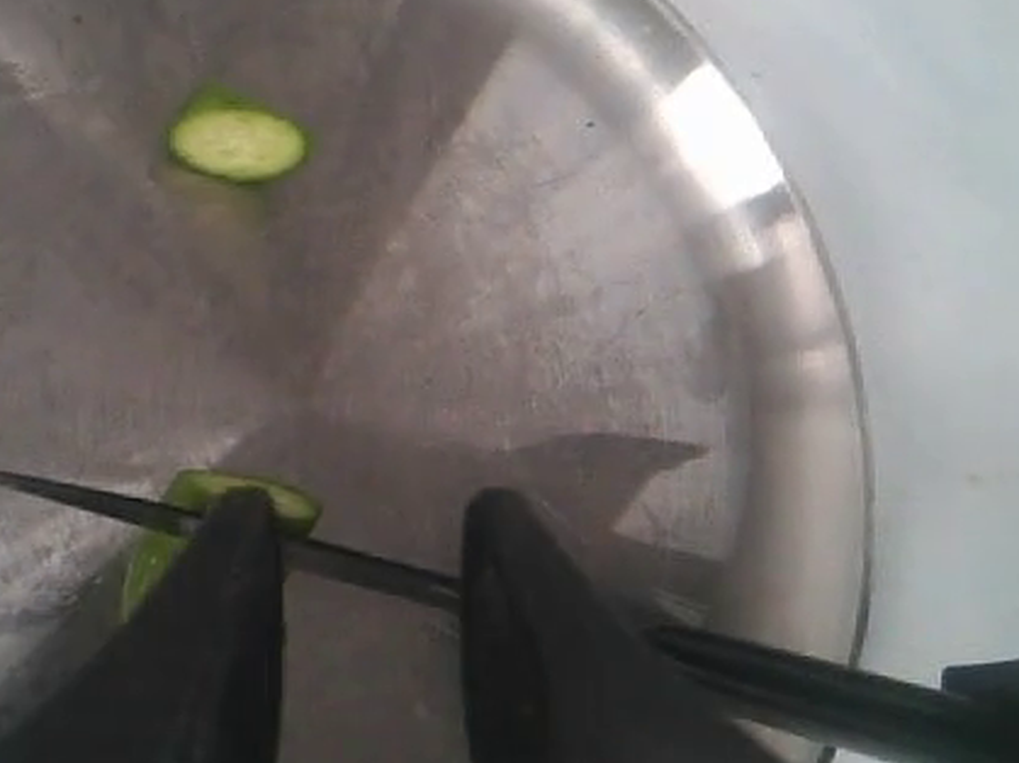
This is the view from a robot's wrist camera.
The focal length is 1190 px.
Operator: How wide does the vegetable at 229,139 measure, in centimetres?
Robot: 1.7 centimetres.
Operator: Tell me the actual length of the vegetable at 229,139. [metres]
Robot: 0.025 metres.
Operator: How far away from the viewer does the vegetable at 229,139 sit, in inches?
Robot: 9.3 inches.
